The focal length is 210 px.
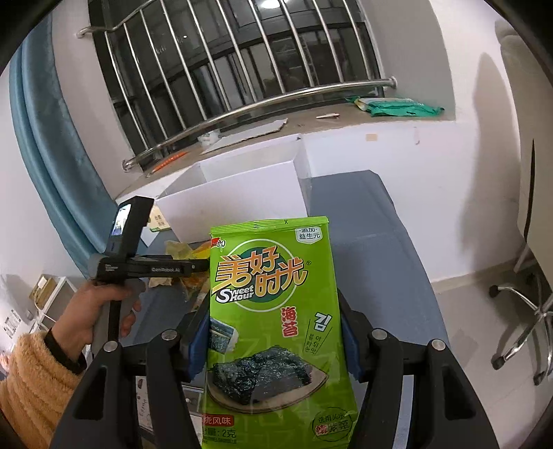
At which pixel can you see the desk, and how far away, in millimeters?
(366, 242), 298 millimeters

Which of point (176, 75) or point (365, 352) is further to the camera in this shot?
point (176, 75)

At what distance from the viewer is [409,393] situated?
0.417ft

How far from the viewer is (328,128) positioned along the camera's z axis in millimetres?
444

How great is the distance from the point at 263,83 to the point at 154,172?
1.972ft

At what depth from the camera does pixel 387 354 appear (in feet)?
0.200

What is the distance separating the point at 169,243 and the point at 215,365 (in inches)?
14.38

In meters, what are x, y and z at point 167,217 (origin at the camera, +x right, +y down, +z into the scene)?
(-0.218, -0.044, 0.402)

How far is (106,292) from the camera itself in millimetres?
185

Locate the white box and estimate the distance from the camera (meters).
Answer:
(238, 204), 0.364 meters

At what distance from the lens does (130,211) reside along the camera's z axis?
0.703ft

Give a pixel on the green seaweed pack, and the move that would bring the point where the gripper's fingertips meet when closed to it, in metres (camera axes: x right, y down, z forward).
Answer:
(273, 321), offset (-0.001, 0.003, -0.035)

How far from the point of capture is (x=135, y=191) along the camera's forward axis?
0.616 metres

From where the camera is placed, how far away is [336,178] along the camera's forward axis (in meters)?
0.485

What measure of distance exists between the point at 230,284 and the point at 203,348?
36 millimetres

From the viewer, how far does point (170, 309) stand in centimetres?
30.2

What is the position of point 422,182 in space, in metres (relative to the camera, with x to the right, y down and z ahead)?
(0.424, -0.156, 0.477)

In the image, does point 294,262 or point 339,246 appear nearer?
point 294,262

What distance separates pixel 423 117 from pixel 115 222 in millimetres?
697

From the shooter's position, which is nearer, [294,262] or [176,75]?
[294,262]
